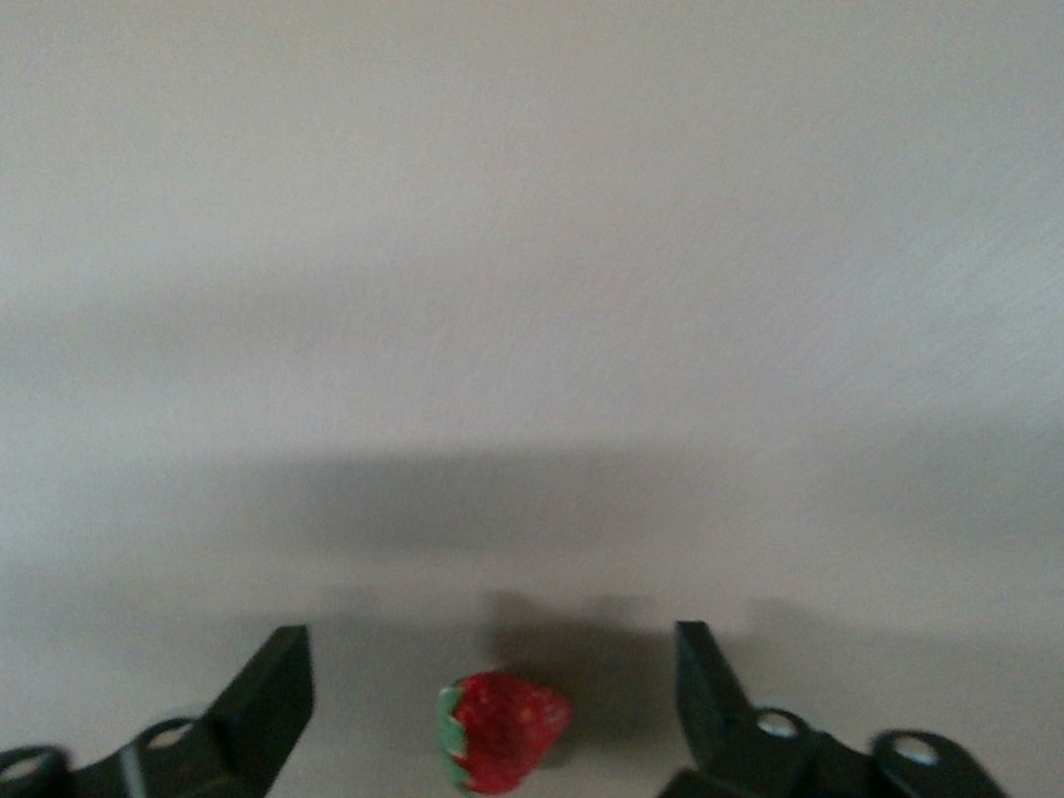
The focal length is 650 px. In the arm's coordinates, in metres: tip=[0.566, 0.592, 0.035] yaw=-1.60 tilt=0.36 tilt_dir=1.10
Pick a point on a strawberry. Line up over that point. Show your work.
Strawberry: pixel (499, 732)
Going straight down, the gripper lands at: (528, 606)
Offset right in the image ≈ -0.002 m
Offset up in the image ≈ -0.028 m
Image right, in the arm's axes = (cos(yaw), sin(yaw)) = (cos(-1.60), sin(-1.60)) = (-0.029, -1.000)
Image up, in the arm's axes = (-sin(yaw), cos(yaw)) = (1.000, -0.029)
Move = offset right × image right + offset up × image up = -0.002 × (-0.029, -1.000) + (-0.028) × (1.000, -0.029) = (-0.028, 0.003) m
New position = tip + move = (0.566, 0.592) + (-0.028, 0.003) = (0.538, 0.595) m
Length of the move = √((-0.028)² + 0.003²) = 0.028 m
Lined up before moving (within 0.02 m)? 0.028 ≥ 0.02, so no
